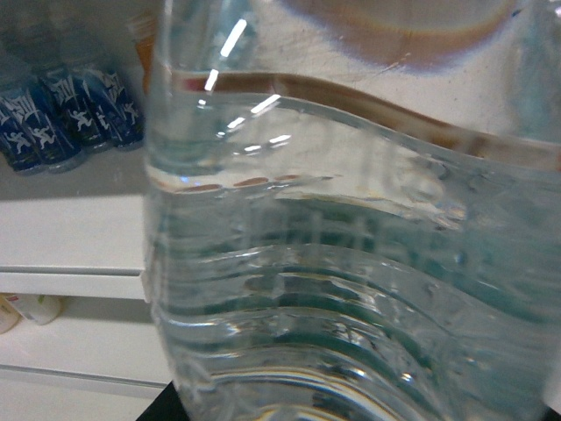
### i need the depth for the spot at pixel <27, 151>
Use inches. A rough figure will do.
About 23 in.

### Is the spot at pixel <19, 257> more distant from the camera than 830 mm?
Nope.

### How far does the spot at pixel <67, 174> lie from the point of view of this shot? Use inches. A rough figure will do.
About 23 in.

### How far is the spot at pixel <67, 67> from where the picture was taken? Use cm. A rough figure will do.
About 54 cm.

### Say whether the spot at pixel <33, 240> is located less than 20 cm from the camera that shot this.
Nope.

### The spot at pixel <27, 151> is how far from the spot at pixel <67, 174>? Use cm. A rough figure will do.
About 8 cm.

